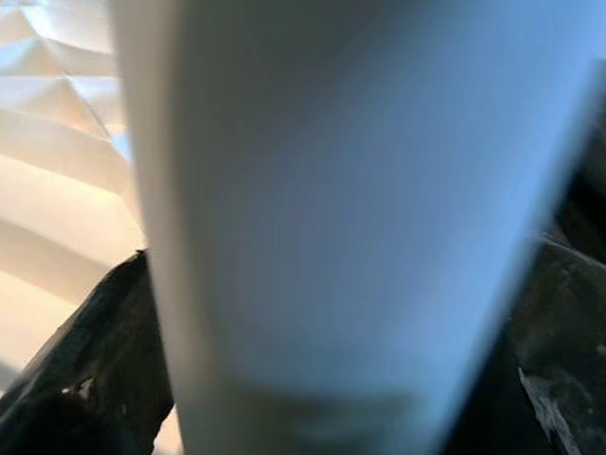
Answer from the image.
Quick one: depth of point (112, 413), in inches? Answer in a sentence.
Seen from the camera, point (112, 413) lies at a depth of 2.5 inches.
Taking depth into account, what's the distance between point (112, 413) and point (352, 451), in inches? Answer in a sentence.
The direct distance between point (112, 413) and point (352, 451) works out to 1.3 inches.
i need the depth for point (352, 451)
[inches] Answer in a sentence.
The distance from the camera to point (352, 451) is 2.5 inches.
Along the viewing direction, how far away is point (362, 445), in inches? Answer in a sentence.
From where the picture was taken, point (362, 445) is about 2.5 inches away.
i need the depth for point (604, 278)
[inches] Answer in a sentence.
The distance between the lens and point (604, 278) is 2.5 inches.
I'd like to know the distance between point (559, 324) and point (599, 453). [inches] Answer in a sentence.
Measured point to point, point (559, 324) and point (599, 453) are 0.7 inches apart.
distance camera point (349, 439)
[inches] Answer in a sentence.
The z-distance from the camera to point (349, 439) is 2.4 inches.
